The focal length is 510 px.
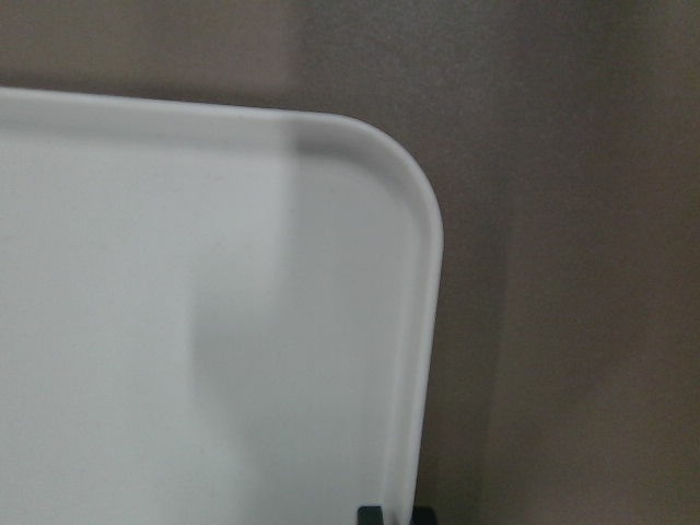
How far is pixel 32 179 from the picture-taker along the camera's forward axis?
156mm

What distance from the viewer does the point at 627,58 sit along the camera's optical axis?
14.0cm

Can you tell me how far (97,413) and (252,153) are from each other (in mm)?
95

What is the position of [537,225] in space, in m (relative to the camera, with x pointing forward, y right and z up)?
(0.145, 0.053, 0.010)

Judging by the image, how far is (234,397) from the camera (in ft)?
0.51

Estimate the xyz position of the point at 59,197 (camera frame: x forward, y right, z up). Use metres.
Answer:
(0.156, -0.090, 0.020)

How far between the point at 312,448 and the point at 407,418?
3.1 centimetres

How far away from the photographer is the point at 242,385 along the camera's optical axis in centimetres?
15.6

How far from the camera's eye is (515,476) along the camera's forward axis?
151 mm

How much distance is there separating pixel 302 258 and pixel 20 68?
0.11m

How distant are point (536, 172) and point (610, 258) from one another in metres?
0.03

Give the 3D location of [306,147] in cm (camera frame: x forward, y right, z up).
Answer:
(14.9, -1.3, 3.3)

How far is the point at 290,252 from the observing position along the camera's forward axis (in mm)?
152

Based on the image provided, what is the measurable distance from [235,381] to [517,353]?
0.280ft

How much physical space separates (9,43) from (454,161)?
0.14m

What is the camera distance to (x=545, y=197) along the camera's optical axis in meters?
0.14

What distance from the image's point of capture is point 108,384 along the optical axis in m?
0.16

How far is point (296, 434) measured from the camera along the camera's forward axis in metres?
0.16
